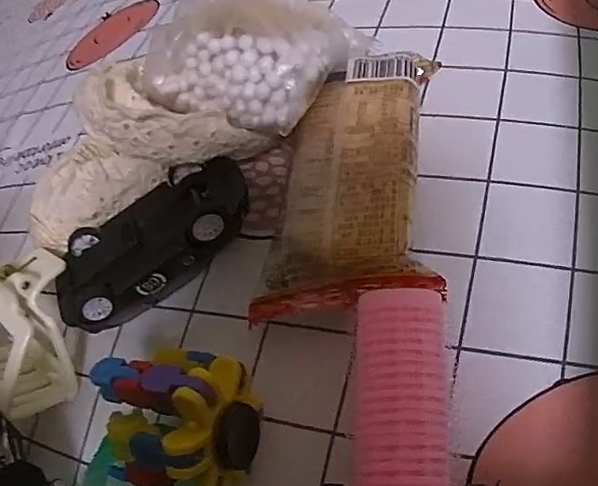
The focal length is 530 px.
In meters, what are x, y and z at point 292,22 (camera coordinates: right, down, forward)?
(-0.005, -0.078, 0.174)

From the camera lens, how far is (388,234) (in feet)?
0.450

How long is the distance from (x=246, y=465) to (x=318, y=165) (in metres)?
0.086

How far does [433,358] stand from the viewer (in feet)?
0.372

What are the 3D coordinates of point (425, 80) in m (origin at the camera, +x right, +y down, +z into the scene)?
(0.046, -0.065, 0.194)

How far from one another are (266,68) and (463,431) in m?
0.120

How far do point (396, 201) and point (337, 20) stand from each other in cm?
9.6

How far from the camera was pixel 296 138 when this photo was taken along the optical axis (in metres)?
0.165

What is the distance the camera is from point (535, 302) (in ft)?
0.444

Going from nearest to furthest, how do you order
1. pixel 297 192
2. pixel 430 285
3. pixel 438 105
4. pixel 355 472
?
pixel 355 472
pixel 430 285
pixel 297 192
pixel 438 105

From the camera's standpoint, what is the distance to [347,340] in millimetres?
148

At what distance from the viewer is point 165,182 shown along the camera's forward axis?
0.581 feet

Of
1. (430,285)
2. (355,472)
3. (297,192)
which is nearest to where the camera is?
(355,472)

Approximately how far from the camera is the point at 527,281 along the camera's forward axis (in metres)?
0.139

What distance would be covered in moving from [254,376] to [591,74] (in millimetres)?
165

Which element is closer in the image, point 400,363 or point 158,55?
point 400,363

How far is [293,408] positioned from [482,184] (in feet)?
0.299

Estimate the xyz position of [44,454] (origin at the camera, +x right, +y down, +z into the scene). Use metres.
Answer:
(-0.096, 0.069, 0.165)

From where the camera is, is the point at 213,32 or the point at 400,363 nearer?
the point at 400,363

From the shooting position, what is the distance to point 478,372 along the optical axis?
0.427 ft

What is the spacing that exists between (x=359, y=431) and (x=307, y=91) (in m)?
0.103

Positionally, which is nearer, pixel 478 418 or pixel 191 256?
pixel 478 418

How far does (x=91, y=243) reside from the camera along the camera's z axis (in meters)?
0.174
